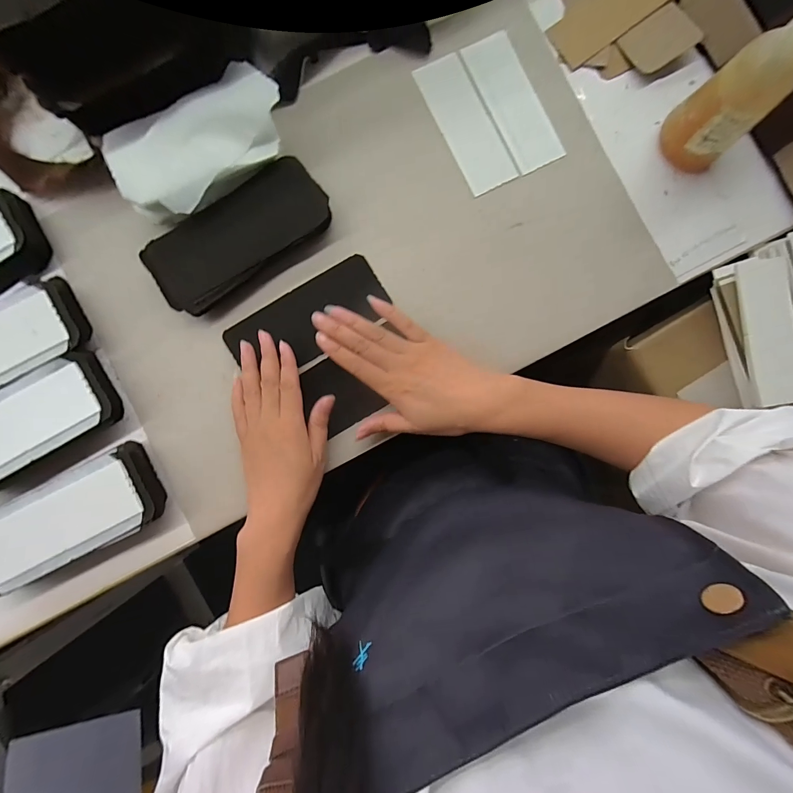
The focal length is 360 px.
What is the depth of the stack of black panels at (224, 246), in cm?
36.8
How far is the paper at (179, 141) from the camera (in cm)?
34.6
